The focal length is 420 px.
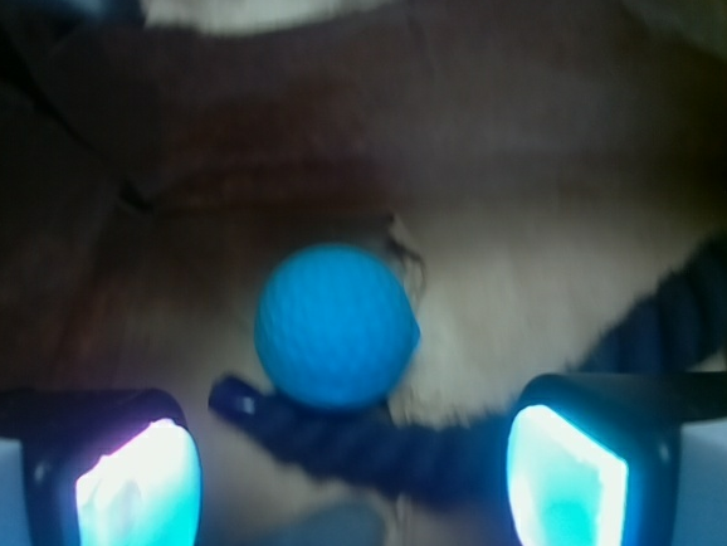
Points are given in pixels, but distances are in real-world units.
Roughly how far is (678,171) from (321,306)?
0.443ft

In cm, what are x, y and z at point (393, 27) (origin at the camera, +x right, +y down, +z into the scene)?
(0.9, -6.9, 11.4)

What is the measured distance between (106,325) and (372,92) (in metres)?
0.12

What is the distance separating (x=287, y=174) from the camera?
0.476 feet

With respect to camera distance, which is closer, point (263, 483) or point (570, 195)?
point (263, 483)

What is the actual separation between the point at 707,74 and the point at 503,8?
0.209 ft

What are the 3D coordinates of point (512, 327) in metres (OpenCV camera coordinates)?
(0.046, 0.017, 0.130)

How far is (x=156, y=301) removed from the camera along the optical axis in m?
0.13

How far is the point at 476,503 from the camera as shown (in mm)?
111

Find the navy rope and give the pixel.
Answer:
(425,448)

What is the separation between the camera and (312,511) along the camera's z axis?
4.33 inches

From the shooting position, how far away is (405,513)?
0.361 ft

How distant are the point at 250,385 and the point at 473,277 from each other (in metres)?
0.08

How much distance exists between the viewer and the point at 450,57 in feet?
0.40

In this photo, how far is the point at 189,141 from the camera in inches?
5.25

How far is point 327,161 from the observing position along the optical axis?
0.474 feet

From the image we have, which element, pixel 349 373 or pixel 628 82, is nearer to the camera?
pixel 349 373
